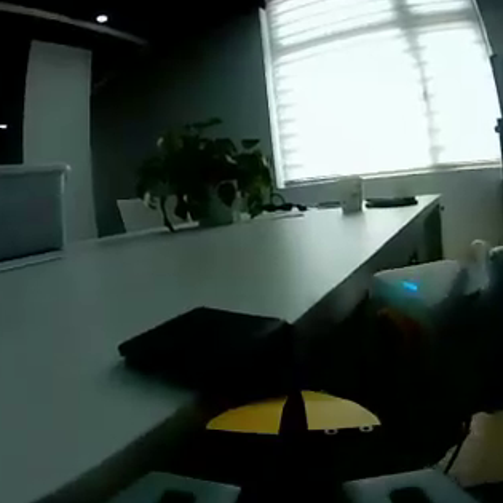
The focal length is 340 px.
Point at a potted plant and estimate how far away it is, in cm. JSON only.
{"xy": [198, 170], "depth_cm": 93.4}
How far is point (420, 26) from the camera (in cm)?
202.2
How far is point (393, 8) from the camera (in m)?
2.09
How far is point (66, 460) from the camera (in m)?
0.05
